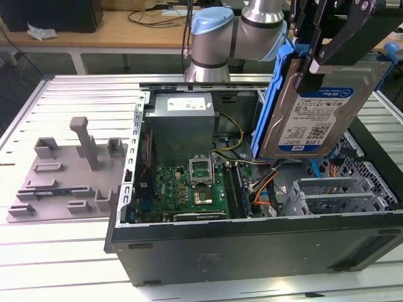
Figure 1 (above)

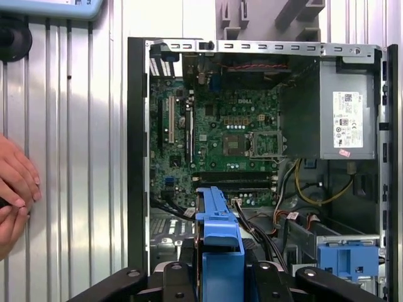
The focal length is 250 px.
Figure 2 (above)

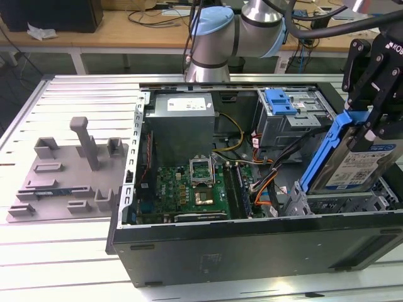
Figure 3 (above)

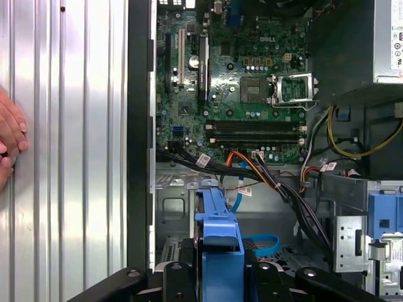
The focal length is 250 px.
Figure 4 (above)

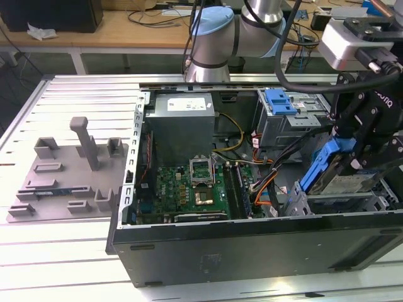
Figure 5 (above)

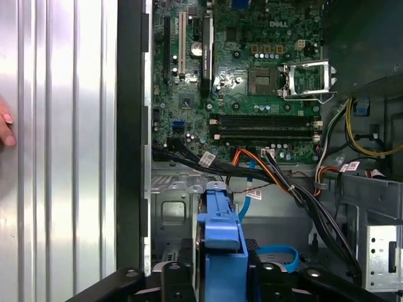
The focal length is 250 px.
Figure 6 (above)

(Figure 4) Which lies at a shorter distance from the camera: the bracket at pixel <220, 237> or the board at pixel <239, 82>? The bracket
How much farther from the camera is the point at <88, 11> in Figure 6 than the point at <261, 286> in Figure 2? 27.5 centimeters
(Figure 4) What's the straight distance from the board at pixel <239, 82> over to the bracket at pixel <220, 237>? 32.6 centimeters
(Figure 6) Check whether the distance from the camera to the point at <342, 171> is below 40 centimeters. Yes
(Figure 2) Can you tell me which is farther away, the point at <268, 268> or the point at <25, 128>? The point at <25, 128>
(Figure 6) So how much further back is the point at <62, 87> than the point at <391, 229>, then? 14.7 centimeters
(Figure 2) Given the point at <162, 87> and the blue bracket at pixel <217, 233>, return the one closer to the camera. The blue bracket at pixel <217, 233>
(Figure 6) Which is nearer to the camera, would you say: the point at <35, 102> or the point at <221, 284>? The point at <221, 284>
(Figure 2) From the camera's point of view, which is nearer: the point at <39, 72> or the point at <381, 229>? The point at <381, 229>
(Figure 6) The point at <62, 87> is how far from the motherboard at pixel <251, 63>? 28.5 centimeters
